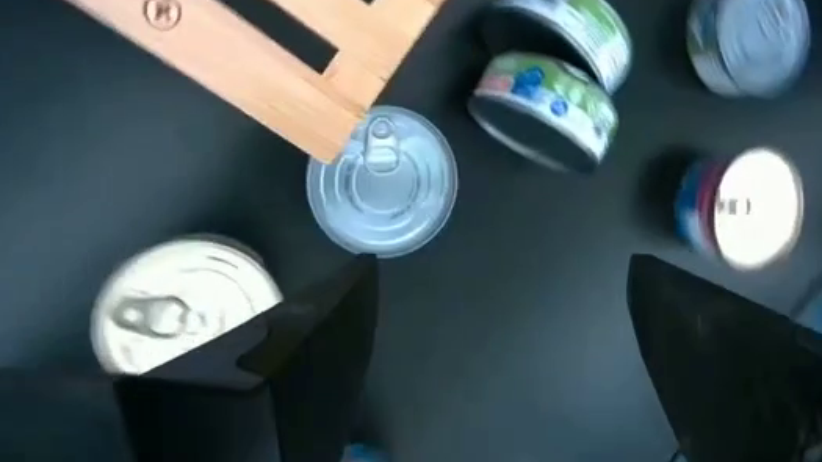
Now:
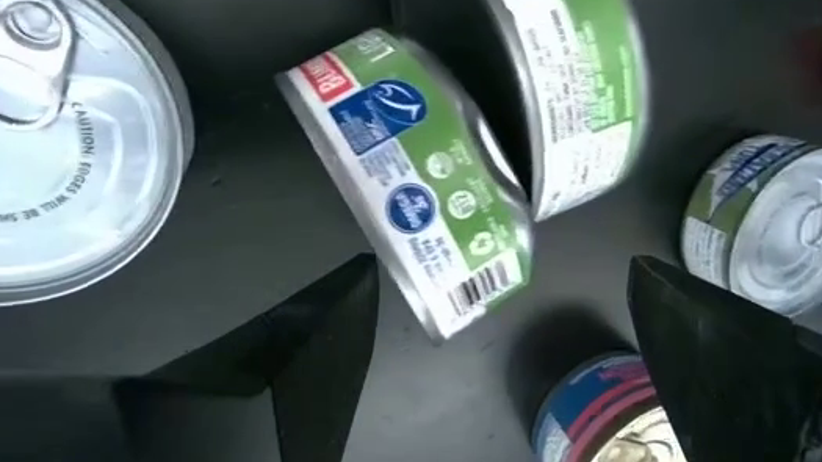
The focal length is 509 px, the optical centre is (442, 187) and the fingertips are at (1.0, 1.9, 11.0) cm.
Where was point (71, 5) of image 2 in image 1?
[389, 115]
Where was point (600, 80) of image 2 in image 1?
[598, 23]
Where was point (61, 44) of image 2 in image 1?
[392, 132]
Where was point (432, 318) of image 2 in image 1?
[588, 146]
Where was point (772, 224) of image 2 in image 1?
[742, 36]
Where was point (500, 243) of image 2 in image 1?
[598, 104]
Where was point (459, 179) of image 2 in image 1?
[568, 89]
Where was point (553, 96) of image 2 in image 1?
[585, 40]
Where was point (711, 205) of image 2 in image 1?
[700, 44]
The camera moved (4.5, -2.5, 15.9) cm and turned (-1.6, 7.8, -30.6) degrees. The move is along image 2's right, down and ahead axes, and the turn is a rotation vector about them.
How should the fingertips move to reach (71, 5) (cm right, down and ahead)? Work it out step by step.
In image 1: (389, 115)
Lens distortion: small
With the camera's turn undone = (389, 115) rotated by (1.6, -7.8, 30.6) degrees = (370, 64)
Disparity in x = 370 - 71 = 299 px
Pixels from centre = 370 - 442 = -72 px
Depth = (focal length · move right - pixels from centre · move ahead) / disparity = (509 · 4.5 - (-72) · 15.9) / 299 = (2290.5 - (-1144.8)) / 299 = 3435.3 / 299 = 11.5 cm
Right of the camera = (x - centre x) · depth / focal length = (71 - 442) · 11.5 / 509 = -8.4 cm
Down from the camera = (y - centre y) · depth / focal length = (5 - 187) · 11.5 / 509 = -4.1 cm
From the fingertips = (right, down, depth) - fingertips = (-8.4, -4.1, 11.5) - (1.0, 1.9, 11.0) = (-9.4, -6.0, 0.5) cm
Between the fingers? no
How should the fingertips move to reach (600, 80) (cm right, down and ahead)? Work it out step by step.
In image 1: (598, 23)
Lens distortion: small
With the camera's turn undone = (598, 23) rotated by (1.6, -7.8, 30.6) degrees = (591, 96)
Disparity in y = 96 - 80 = 16 px
Pixels from centre = 96 - 187 = -91 px
Depth = (focal length · move down - pixels from centre · move ahead) / disparity = (509 · (-2.5) - (-91) · 15.9) / 16 = (-1272.5 - (-1446.9)) / 16 = 174.4 / 16 = 10.9 cm
Right of the camera = (x - centre x) · depth / focal length = (600 - 442) · 10.9 / 509 = 3.4 cm
Down from the camera = (y - centre y) · depth / focal length = (80 - 187) · 10.9 / 509 = -2.3 cm
From the fingertips = (right, down, depth) - fingertips = (3.4, -2.3, 10.9) - (1.0, 1.9, 11.0) = (2.4, -4.2, -0.1) cm
Between the fingers? no
